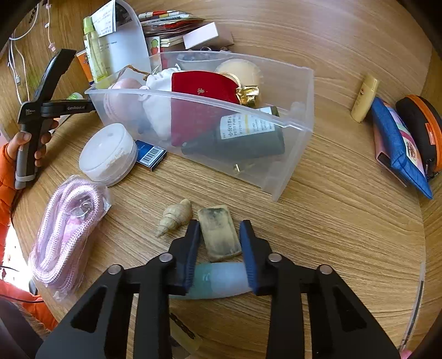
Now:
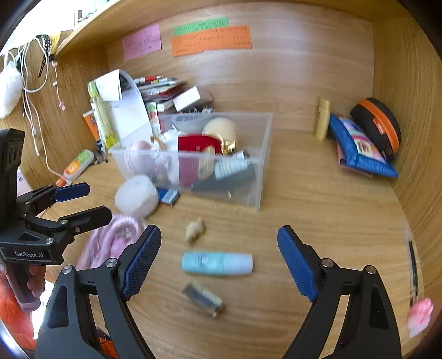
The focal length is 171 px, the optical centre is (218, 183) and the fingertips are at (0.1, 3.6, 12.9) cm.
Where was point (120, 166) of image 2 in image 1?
[98, 111]
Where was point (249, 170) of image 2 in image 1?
[276, 136]
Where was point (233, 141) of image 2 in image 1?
[256, 88]
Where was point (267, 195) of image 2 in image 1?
[292, 179]
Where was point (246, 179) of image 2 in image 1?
[268, 150]
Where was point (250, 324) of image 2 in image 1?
out of view
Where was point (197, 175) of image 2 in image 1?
[194, 129]
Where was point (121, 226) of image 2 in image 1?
[79, 198]
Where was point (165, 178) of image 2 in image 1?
[152, 130]
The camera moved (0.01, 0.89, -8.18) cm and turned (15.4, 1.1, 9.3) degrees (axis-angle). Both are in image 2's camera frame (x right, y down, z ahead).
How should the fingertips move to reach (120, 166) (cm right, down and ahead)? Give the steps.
Same point in image 1: (98, 111)
Lens distortion: too large to triangulate
Depth ≈ 27.0 cm
Right of the camera ≈ -17.7 cm
Down from the camera ≈ -3.1 cm
From the fingertips = (right, down, depth) - fingertips = (-17.7, -3.1, 27.0) - (0.1, 3.6, 12.9) = (-17.8, -6.7, 14.1) cm
Is that point where the fingertips would close? no
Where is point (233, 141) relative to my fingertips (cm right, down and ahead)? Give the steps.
Same point in image 1: (256, 88)
Lens distortion: too large to triangulate
Depth ≈ 25.2 cm
Right of the camera ≈ 2.3 cm
Down from the camera ≈ -6.4 cm
From the fingertips = (right, down, depth) - fingertips = (2.3, -6.4, 25.2) - (0.1, 3.6, 12.9) = (2.2, -10.0, 12.3) cm
Is that point where the fingertips would close? no
